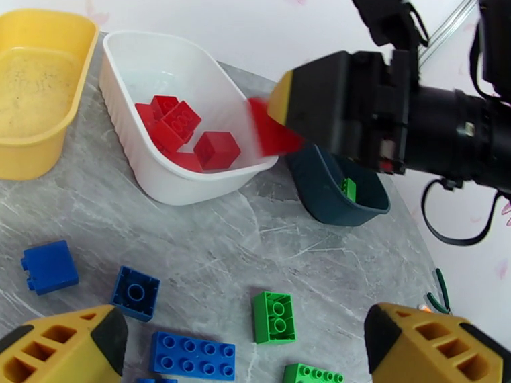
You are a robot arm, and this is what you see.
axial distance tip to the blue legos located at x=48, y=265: 5 centimetres
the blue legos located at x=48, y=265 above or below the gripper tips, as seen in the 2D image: above
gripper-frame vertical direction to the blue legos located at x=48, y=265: down
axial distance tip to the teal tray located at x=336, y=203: 24 centimetres
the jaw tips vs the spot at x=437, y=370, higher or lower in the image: higher
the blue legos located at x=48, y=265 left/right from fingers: 14 centimetres to the left
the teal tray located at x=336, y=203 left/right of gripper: right
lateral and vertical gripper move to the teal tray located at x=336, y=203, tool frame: 11 centimetres to the right, then 10 centimetres down
